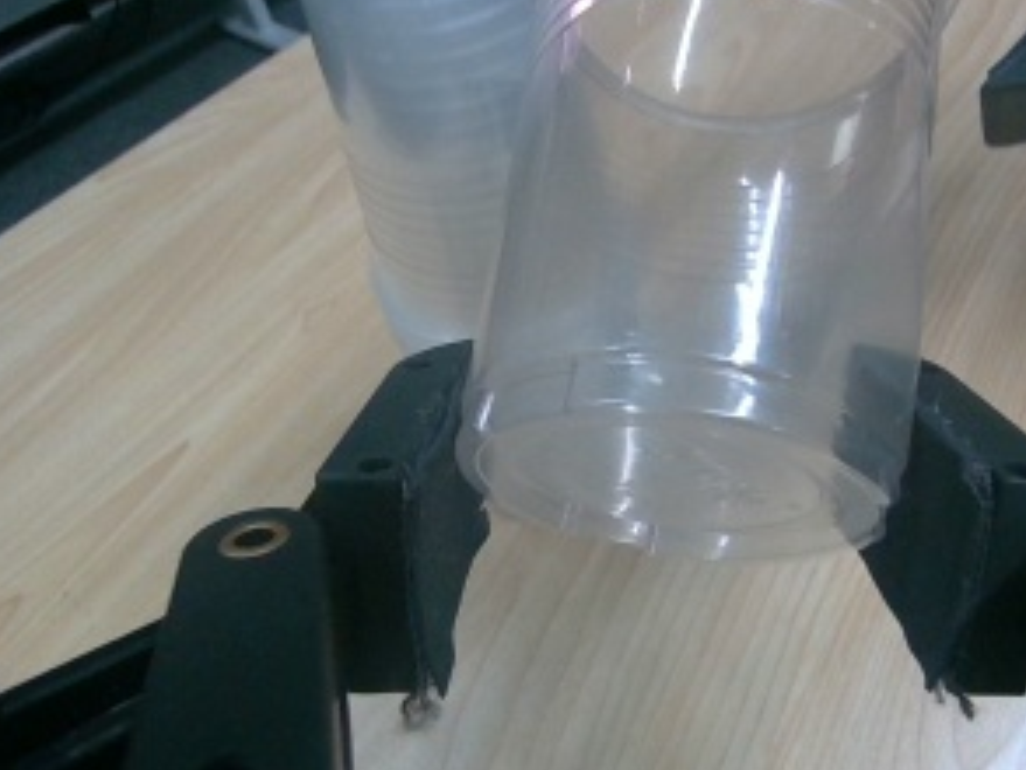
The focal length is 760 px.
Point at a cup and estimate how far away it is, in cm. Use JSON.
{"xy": [691, 383], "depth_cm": 7.3}
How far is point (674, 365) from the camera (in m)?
0.074
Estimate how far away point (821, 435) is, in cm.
7.4
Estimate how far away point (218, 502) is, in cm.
27.0
